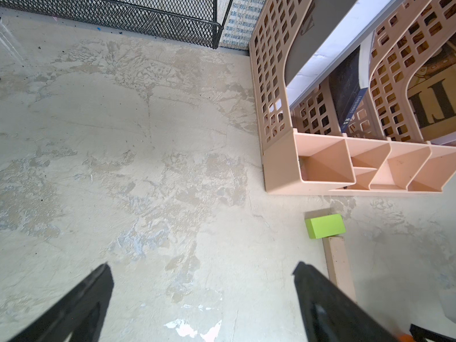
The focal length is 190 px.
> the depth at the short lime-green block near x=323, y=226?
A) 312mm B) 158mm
A) 312mm
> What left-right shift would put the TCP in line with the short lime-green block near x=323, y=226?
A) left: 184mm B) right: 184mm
B) right: 184mm
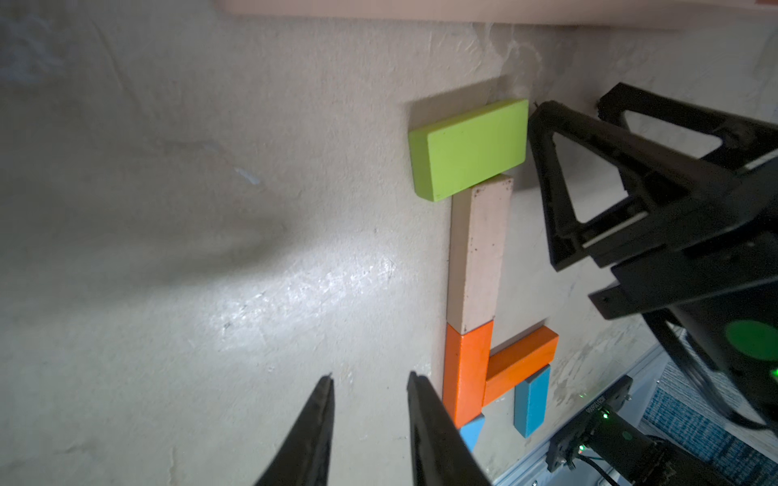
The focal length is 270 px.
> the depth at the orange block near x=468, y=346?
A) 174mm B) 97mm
A) 174mm
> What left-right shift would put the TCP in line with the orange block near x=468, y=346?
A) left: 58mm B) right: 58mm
B) right: 58mm
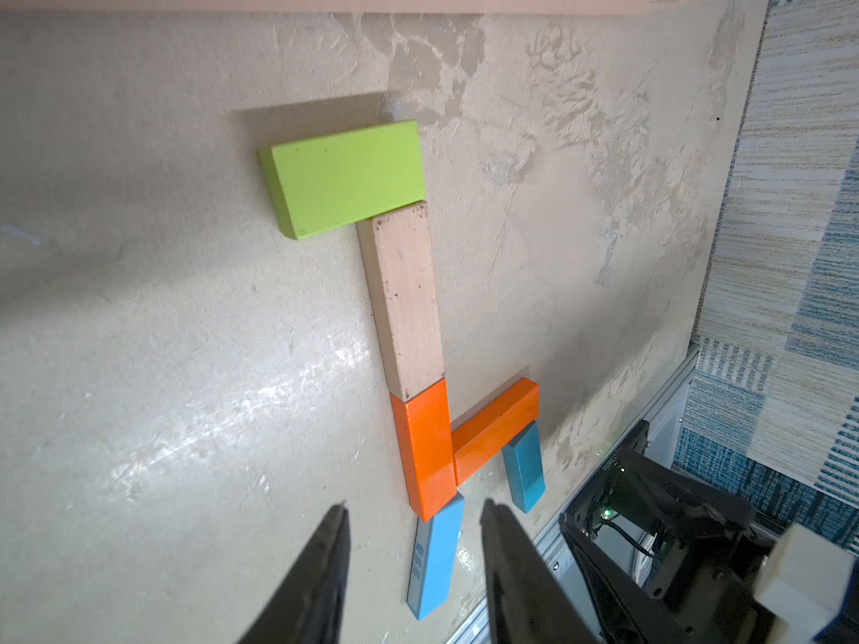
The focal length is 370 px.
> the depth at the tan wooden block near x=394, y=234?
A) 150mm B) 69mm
A) 150mm
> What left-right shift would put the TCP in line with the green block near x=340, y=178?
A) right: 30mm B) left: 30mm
B) left: 30mm
